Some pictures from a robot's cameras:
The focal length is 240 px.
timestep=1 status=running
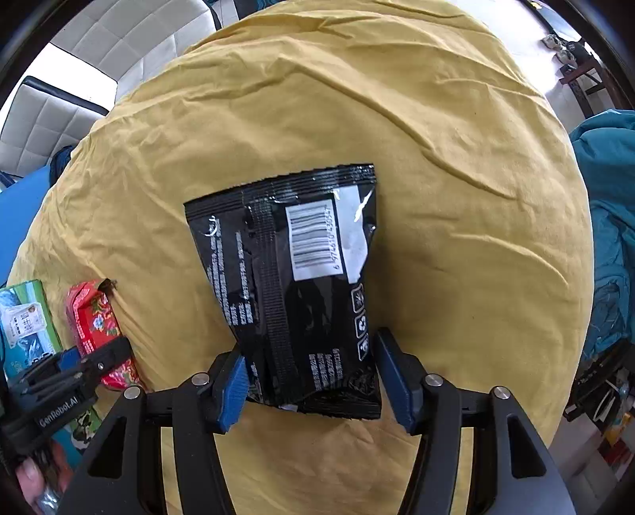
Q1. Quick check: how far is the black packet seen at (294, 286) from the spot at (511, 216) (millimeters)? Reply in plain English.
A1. I get 102 millimeters.

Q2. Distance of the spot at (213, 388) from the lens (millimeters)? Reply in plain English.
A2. Estimated at 66 millimeters.

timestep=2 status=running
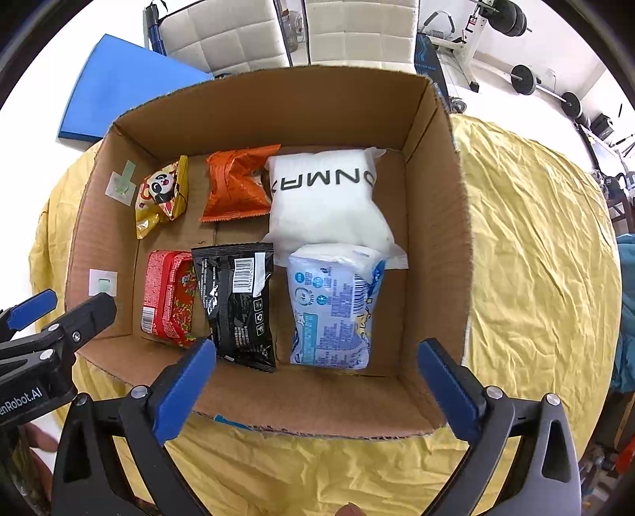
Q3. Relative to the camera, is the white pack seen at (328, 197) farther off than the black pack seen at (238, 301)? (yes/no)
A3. No

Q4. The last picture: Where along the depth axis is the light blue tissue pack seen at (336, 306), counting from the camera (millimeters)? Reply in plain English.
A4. It's 157 millimeters away.

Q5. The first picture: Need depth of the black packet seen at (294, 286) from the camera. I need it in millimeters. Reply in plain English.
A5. 83 millimeters from the camera.

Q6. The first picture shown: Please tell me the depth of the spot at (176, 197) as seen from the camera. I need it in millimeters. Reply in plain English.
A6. Looks like 106 millimeters.

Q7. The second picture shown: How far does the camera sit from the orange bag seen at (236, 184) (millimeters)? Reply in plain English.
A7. 200 millimeters.

